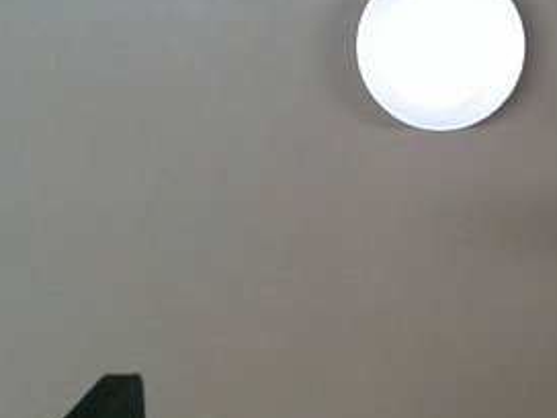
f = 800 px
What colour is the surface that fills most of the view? It is a plain greyish brown.
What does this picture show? It shows a round white dish on an otherwise mostly bare greyish-brown surface, with a dark angular shape at the bottom edge.
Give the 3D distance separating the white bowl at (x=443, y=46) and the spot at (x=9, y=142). 34.9 centimeters.
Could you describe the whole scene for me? A round white dish, like a plate or shallow bowl, sits near the top right on a plain greyish-brown surface. The rest of the surface is mostly empty, with soft shadows. A dark, angular shape, probably part of the gripper, pokes in at the bottom left.
